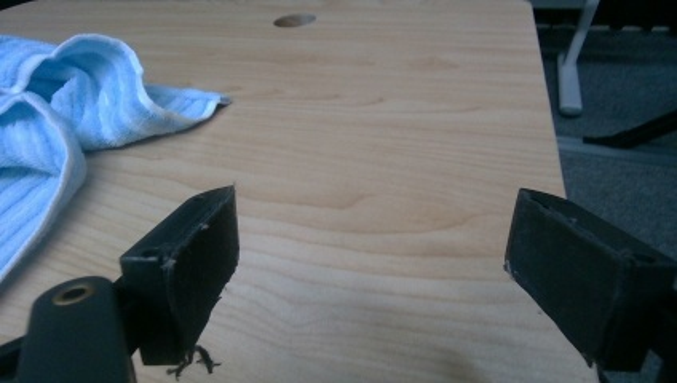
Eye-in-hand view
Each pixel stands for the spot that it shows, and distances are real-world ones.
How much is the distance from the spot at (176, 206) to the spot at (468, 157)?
Roughly 163 millimeters in a straight line.
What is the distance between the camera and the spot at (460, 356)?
119 millimeters from the camera.
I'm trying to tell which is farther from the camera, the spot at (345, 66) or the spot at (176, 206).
The spot at (345, 66) lies farther out.
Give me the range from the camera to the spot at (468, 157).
The camera is 196 millimeters from the spot at (468, 157).
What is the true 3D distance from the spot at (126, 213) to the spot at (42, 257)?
Just about 41 millimeters.
